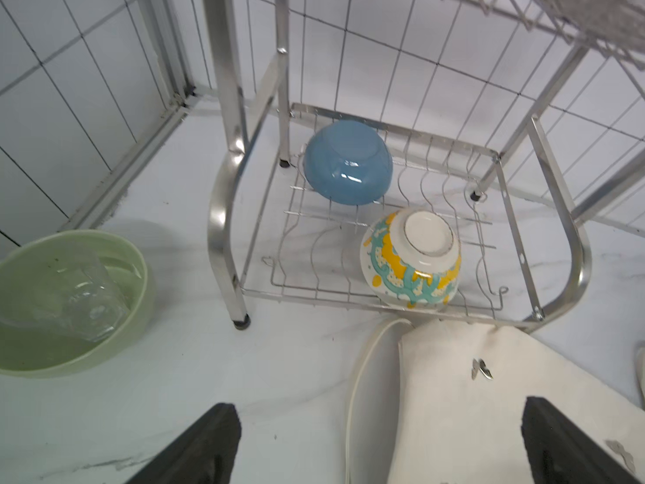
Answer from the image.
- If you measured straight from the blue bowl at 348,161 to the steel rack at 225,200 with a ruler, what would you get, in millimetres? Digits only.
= 153
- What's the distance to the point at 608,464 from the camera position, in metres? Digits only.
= 0.054
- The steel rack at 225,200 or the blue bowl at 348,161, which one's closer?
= steel rack
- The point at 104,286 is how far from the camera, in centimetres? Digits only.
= 29.0
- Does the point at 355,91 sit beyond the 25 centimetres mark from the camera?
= yes
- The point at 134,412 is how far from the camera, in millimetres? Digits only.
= 273
